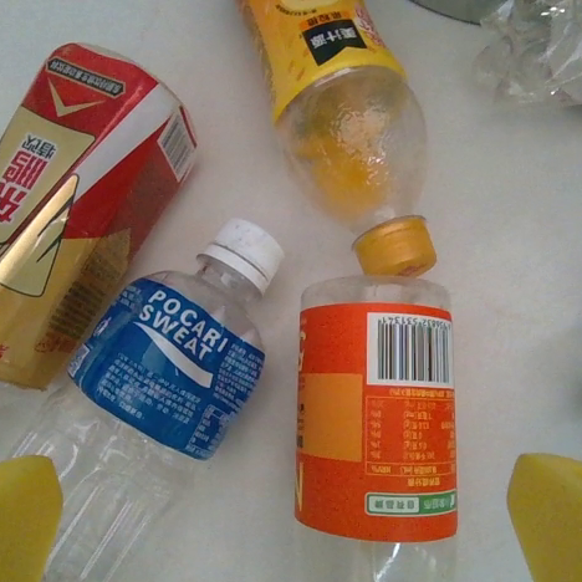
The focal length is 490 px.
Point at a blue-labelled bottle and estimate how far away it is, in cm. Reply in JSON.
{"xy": [168, 367], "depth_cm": 16.6}
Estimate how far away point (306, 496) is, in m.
0.167
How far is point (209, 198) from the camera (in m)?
0.250
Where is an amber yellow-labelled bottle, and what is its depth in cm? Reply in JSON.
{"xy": [347, 117], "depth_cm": 19.6}
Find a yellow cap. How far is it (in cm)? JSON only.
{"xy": [397, 248], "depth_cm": 19.1}
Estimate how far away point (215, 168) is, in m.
0.254
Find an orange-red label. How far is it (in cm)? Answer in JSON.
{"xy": [376, 415], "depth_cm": 15.8}
